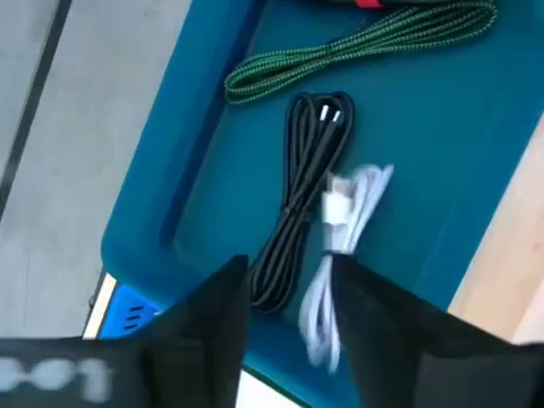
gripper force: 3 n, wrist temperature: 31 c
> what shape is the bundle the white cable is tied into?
long and narrow
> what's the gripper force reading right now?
3 n
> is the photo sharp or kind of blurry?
a bit soft and blurry
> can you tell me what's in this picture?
a dark gripper is reaching over a blue-green tray that holds bundled cables in green, black and white.
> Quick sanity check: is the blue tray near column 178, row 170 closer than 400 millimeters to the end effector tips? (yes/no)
yes
